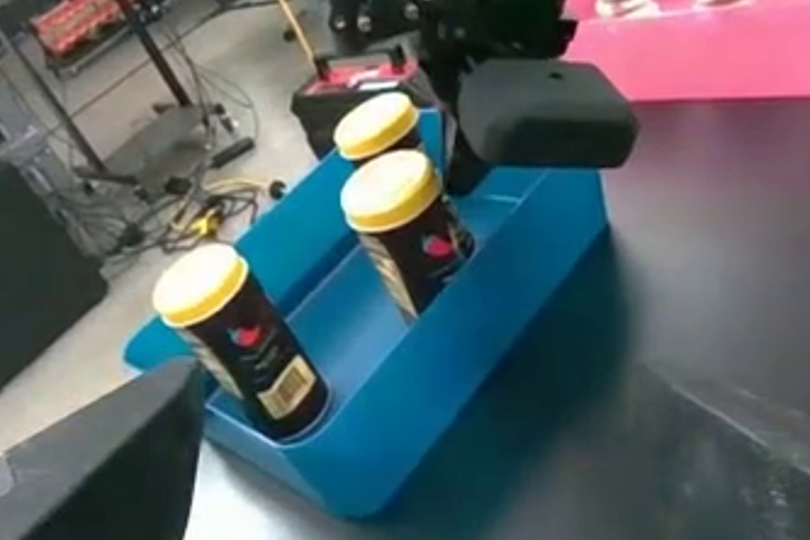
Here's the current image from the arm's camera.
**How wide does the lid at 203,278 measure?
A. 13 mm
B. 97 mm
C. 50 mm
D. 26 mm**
C.

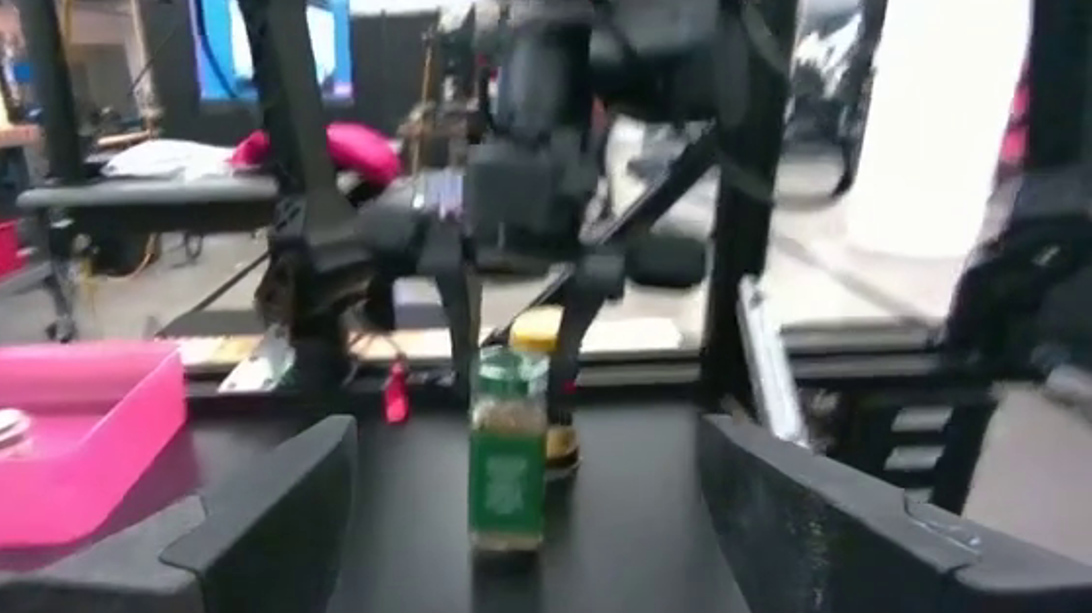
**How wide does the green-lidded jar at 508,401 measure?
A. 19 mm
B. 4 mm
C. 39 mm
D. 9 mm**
C.

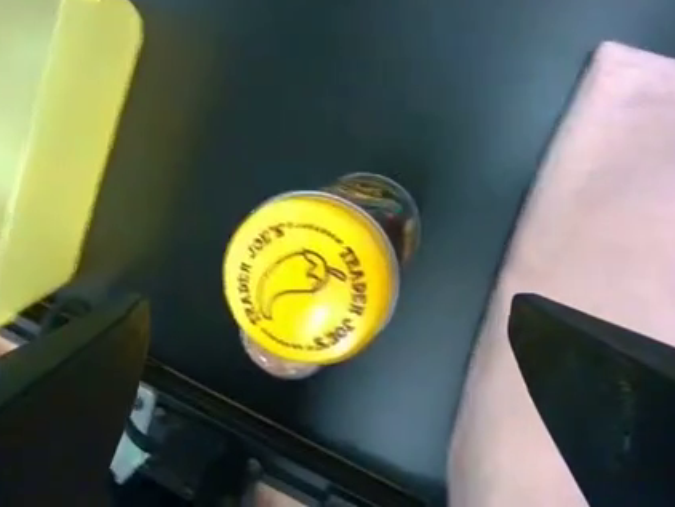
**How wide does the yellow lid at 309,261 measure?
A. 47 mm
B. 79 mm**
A.

